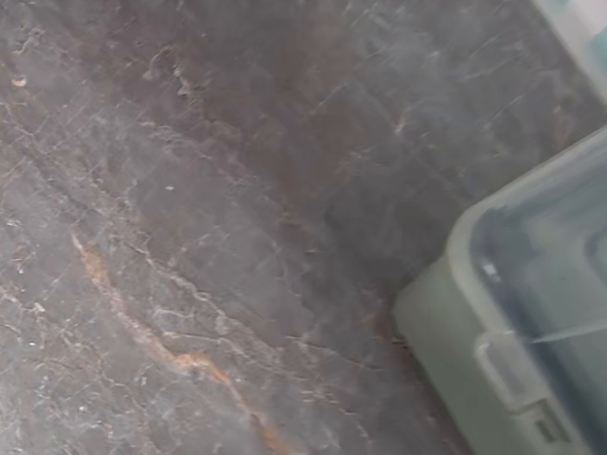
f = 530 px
[request] I wonder if pixel (257, 171) is further away from the camera than pixel (497, 80).
a) Yes
b) No
[reply] b
[request] Is pixel (547, 112) further away from the camera than pixel (343, 423)?
a) Yes
b) No
[reply] a
[request] What distance separates pixel (394, 348) from the camera?
a) 145cm
b) 32cm
c) 309cm
d) 69cm
[reply] b
[request] Which lies at the greater depth: pixel (80, 179) or pixel (561, 271)?
a) pixel (561, 271)
b) pixel (80, 179)
[reply] b
